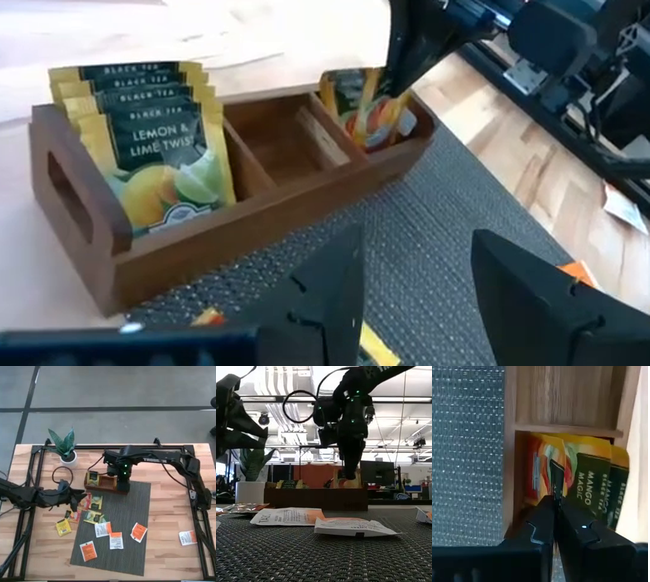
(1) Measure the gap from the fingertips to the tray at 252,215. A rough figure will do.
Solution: 127 millimetres
